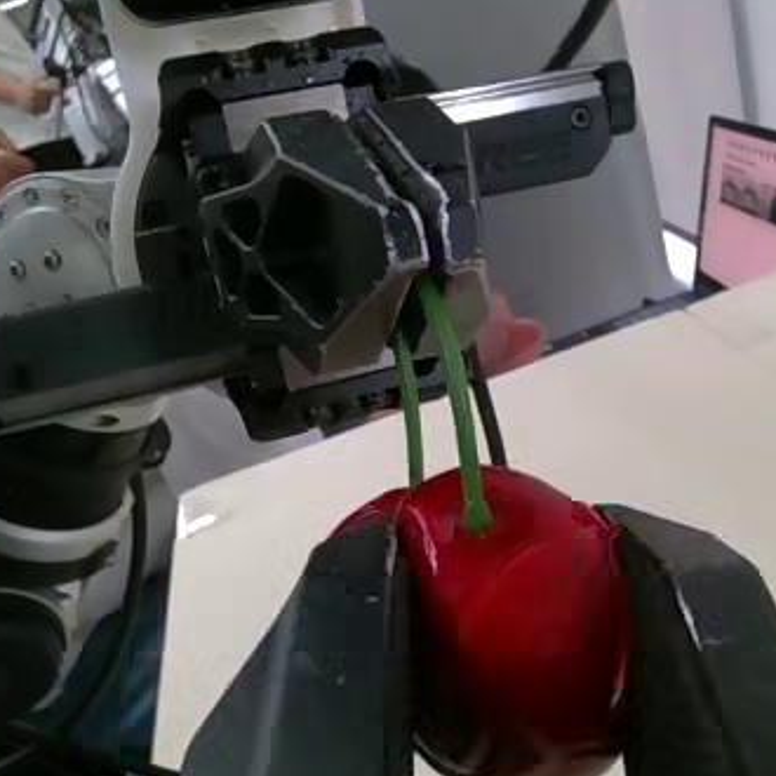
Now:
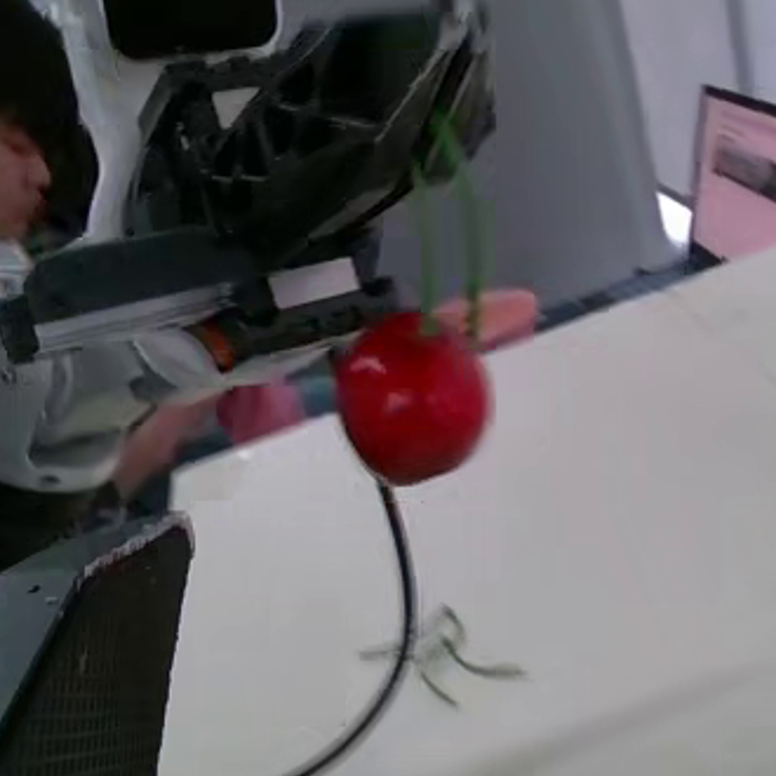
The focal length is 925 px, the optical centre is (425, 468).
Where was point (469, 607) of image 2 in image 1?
hidden
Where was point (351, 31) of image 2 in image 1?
moved
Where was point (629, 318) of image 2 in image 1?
[649, 331]
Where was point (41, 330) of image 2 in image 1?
moved
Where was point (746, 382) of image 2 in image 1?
[773, 391]
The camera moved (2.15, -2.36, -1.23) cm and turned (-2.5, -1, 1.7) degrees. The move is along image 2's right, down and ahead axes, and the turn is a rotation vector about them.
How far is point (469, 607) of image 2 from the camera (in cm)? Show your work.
Same point in image 1: hidden, so can't triangulate
Depth: about 46.3 cm
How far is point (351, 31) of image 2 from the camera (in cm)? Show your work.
Same point in image 1: it moved, so can't triangulate
Depth: about 13.8 cm
